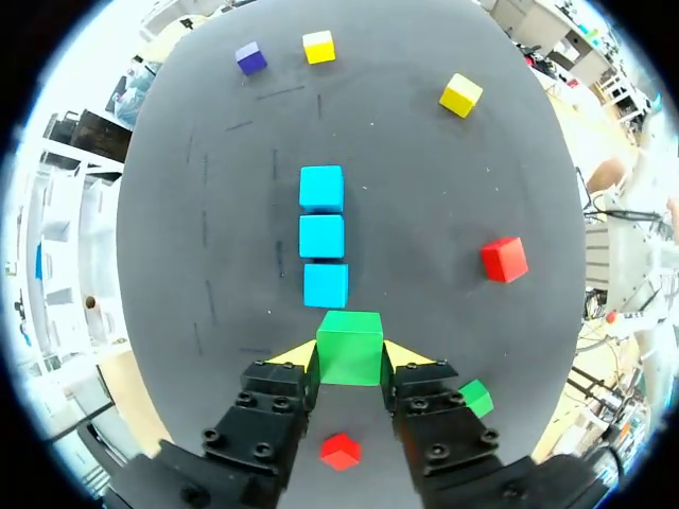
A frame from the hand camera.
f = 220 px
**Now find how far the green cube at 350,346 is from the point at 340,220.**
It comes to 9 centimetres.

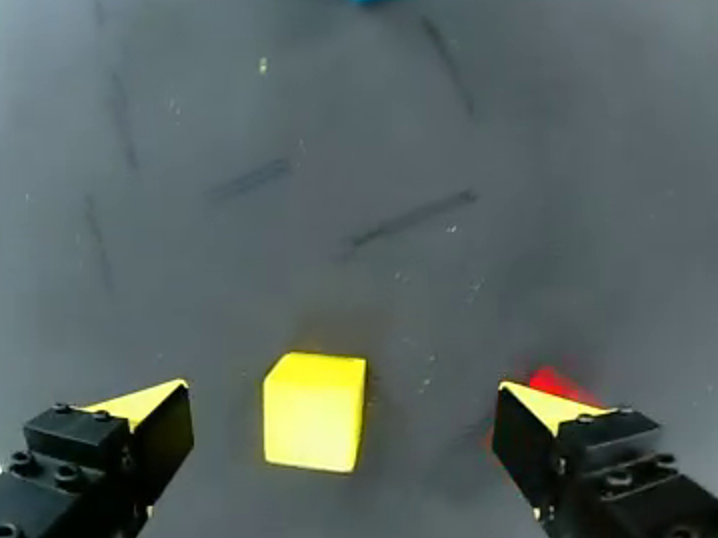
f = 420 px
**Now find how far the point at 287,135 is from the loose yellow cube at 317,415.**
It comes to 10 centimetres.

